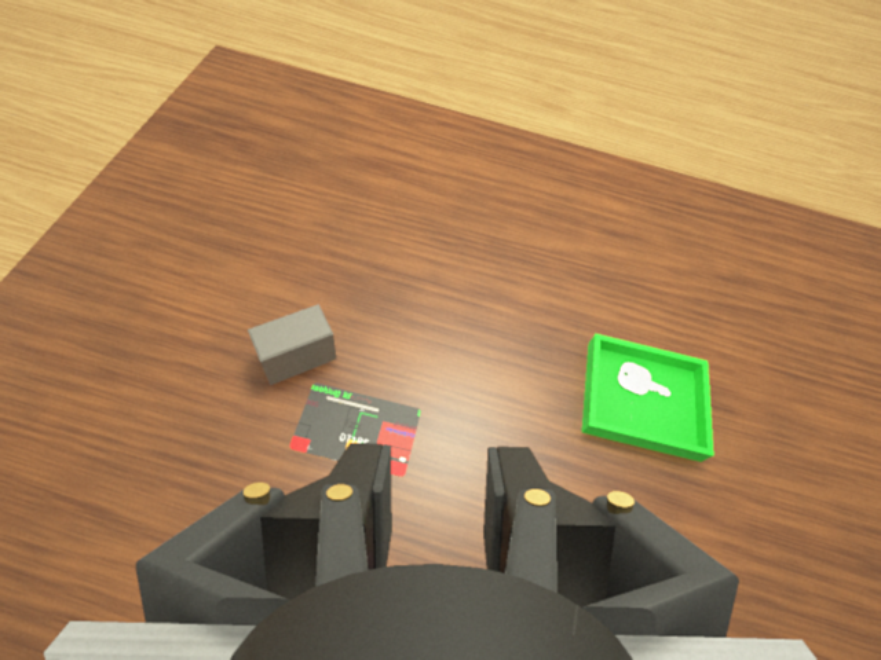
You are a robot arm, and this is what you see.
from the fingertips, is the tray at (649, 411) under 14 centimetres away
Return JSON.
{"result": false}
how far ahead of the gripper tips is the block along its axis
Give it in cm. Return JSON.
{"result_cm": 24.4}
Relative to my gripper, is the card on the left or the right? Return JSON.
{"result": "left"}
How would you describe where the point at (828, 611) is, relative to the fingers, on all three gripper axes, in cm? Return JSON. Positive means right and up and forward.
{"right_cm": 26.7, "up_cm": -22.0, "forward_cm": 18.4}
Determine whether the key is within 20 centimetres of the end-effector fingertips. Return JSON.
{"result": false}
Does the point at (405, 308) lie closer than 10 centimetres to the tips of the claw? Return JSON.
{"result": false}
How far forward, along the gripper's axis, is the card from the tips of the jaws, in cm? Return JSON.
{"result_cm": 24.5}
